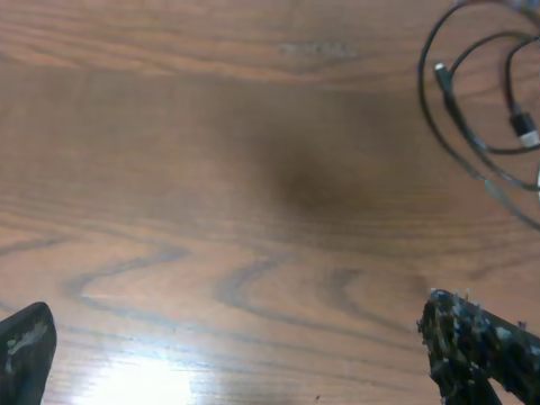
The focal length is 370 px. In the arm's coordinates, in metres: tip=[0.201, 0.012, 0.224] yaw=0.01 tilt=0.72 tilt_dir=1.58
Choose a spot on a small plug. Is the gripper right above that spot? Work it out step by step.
Small plug: pixel (523, 122)
Spot straight below the gripper: (229, 319)
Offset right in the image ≈ 0.290 m
Offset up in the image ≈ 0.186 m
Image right, in the arm's axes = (cos(yaw), sin(yaw)) = (cos(0.01), sin(0.01)) = (1.000, 0.010)
Image up, in the arm's axes = (-sin(yaw), cos(yaw)) = (-0.010, 1.000)
Move = offset right × image right + offset up × image up = 0.290 × (1.000, 0.010) + 0.186 × (-0.010, 1.000) = (0.288, 0.189) m
New position = tip + move = (0.201, 0.012) + (0.288, 0.189) = (0.489, 0.201) m
Length of the move = √(0.288² + 0.189²) = 0.344 m
Lined up (within 0.02 m)? 0.344 ≥ 0.02, so no
